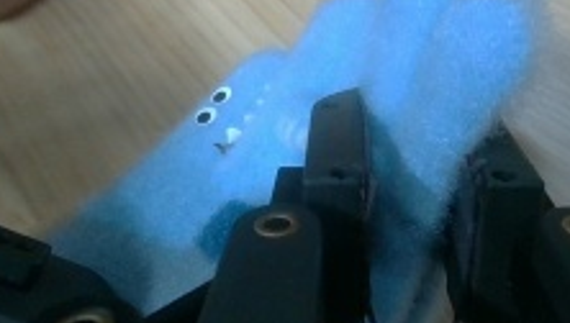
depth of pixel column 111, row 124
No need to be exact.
0.20m
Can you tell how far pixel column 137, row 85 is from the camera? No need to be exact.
0.20m
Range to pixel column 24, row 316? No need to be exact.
0.08m
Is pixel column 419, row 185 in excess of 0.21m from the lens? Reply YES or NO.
NO
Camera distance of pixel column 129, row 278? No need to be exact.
0.09m
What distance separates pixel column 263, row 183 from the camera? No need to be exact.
0.10m
